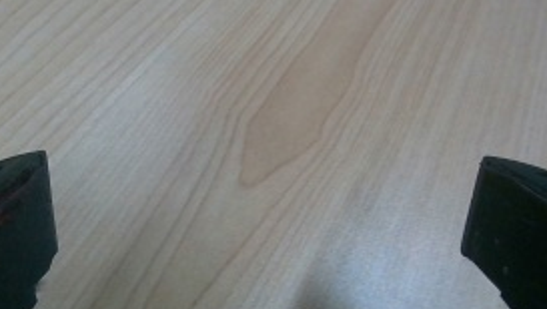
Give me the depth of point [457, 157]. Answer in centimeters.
It's 16.0 cm away.

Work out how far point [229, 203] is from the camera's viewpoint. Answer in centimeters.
12.9 cm from the camera.

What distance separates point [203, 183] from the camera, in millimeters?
The depth is 131 mm.

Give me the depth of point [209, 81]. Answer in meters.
Around 0.153 m.

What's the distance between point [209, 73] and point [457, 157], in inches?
Best guess: 3.6 in.

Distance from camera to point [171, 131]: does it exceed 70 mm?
yes

